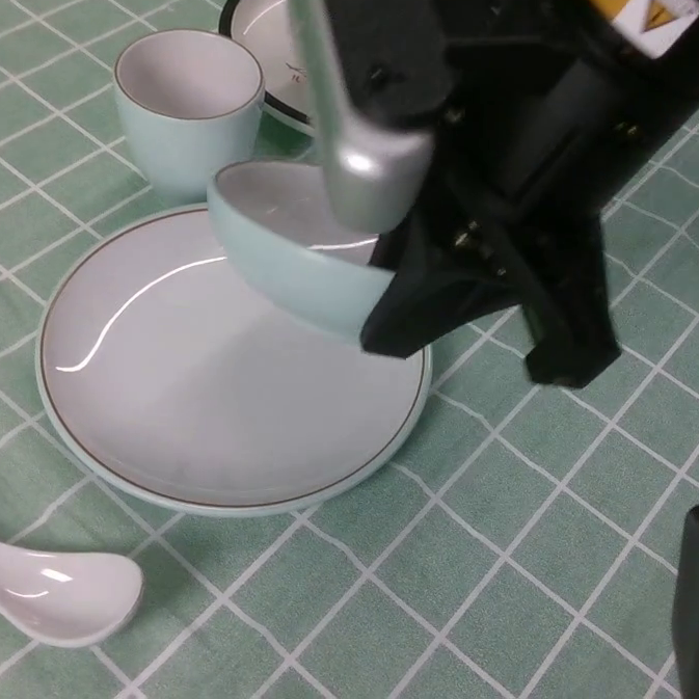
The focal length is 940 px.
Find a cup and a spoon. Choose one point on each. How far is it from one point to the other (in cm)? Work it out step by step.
Cup: pixel (188, 77), depth ≈ 49.7 cm
Spoon: pixel (63, 593), depth ≈ 36.8 cm
Difference in the image plane ≈ 23.8 cm
Depth difference = 49.7 - 36.8 = 12.9 cm
Distance = √(difference in the image plane² + depth difference²) = √(23.8² + 12.9²) = 27.1 cm
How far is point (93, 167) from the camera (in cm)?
52.2
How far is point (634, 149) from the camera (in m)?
0.253
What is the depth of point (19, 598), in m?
0.368
